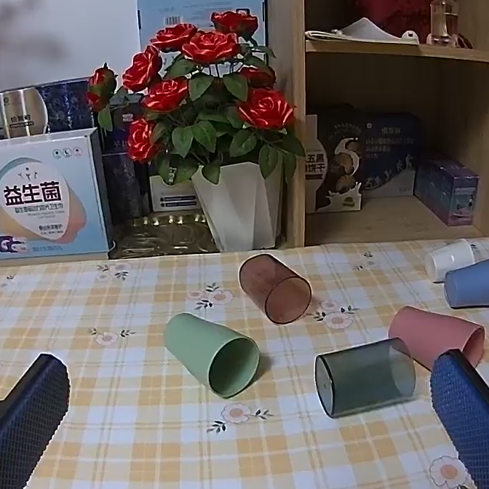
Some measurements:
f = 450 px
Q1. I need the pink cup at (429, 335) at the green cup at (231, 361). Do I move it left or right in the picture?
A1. left

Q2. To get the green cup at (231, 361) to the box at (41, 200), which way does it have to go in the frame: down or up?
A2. up

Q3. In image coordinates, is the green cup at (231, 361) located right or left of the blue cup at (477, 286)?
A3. left

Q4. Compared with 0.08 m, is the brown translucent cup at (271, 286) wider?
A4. No.

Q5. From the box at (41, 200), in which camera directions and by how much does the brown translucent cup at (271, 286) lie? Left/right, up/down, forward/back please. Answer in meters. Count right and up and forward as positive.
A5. 0.426, -0.126, -0.229

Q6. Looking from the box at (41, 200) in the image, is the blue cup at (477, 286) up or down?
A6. down

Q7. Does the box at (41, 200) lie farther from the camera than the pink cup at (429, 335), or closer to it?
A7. farther

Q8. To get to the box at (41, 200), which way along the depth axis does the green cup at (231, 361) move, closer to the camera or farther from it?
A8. farther

